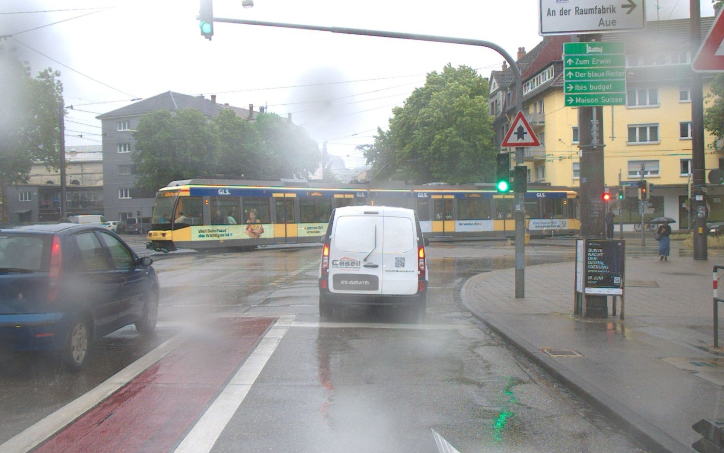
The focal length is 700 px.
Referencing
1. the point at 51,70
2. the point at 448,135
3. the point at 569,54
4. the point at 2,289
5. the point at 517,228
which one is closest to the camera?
the point at 2,289

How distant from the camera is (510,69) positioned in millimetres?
11761

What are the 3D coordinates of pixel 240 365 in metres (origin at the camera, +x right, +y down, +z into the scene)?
(-1.30, 1.41, 7.48)

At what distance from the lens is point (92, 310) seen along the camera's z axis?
721cm

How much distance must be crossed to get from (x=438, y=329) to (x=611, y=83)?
4.74 metres

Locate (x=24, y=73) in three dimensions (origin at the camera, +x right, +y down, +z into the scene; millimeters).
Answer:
(-35419, -15351, 74022)

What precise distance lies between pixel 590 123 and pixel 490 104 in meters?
1.70

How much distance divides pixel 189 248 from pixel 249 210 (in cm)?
359

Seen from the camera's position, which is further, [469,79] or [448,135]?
[448,135]

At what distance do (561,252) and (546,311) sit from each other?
1.07m

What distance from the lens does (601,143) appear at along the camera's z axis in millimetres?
11534

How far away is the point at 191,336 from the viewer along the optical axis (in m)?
9.32

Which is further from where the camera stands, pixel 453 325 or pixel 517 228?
pixel 517 228

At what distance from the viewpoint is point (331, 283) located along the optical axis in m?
10.7

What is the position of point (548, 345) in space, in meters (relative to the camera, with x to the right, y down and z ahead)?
(2.23, 1.35, 8.30)

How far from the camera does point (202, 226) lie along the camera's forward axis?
104ft

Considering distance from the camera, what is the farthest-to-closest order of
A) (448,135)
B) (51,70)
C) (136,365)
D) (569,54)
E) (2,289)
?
(51,70) → (448,135) → (569,54) → (136,365) → (2,289)

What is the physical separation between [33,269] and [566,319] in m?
8.05

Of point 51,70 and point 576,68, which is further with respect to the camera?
point 51,70

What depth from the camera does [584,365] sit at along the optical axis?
7403mm

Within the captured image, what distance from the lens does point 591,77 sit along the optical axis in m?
11.3

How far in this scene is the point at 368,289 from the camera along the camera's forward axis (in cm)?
1070

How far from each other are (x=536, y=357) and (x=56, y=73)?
260 feet
